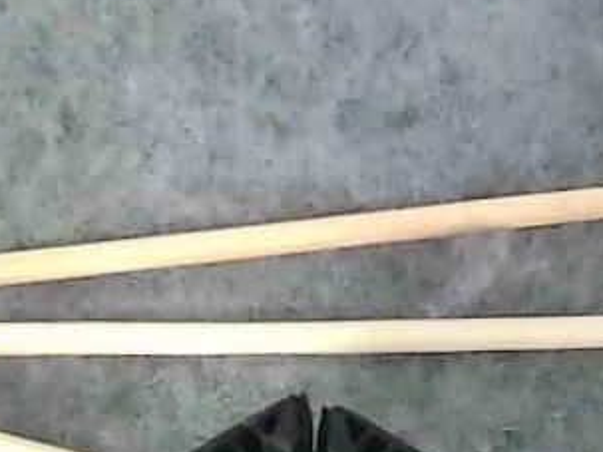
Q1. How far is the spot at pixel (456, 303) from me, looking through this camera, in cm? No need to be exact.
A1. It's 15 cm away.

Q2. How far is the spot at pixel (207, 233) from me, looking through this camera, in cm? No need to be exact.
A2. It's 16 cm away.

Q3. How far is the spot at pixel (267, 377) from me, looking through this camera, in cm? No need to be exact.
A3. It's 15 cm away.

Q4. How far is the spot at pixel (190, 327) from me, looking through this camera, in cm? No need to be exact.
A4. It's 15 cm away.

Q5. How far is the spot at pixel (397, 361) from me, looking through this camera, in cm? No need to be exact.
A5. It's 15 cm away.

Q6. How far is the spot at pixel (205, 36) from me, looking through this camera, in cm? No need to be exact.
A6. It's 16 cm away.

